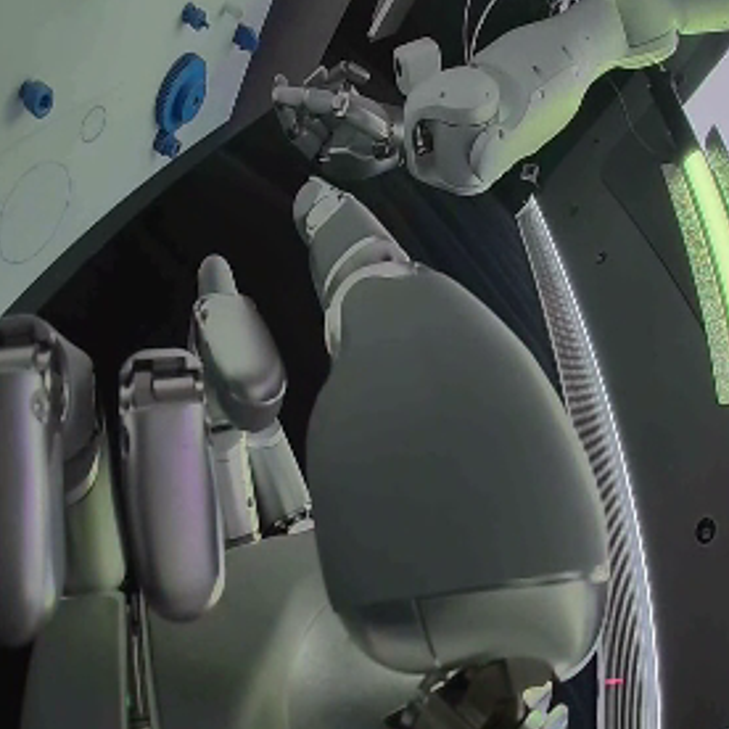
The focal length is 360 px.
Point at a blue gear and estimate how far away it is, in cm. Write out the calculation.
Pixel: (183, 88)
Edges: (156, 145), (200, 58)
Span in pixels = √((200 − 156)² + (145 − 58)²) = 97 px
Actual span ≈ 7.3 cm
Depth = focal length × actual span / span in pixels = 360 × 7.3 / 97 = 27.1 cm
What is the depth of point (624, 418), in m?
1.14
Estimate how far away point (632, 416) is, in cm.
110.9
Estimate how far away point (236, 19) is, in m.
0.29
